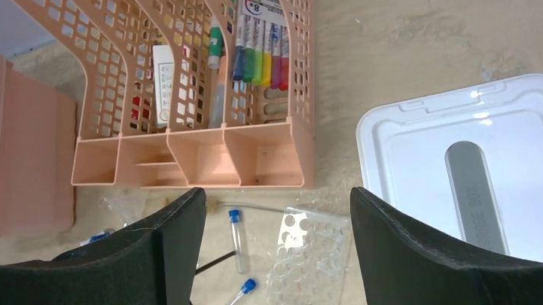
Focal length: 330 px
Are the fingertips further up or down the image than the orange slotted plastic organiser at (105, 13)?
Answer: The fingertips are further down in the image.
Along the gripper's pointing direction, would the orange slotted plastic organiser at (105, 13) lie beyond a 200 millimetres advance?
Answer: Yes
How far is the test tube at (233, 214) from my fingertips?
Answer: I'd put it at 301 millimetres.
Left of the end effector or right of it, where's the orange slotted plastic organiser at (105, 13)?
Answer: My answer: left.
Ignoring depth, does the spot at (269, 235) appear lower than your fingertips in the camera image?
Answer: Yes.
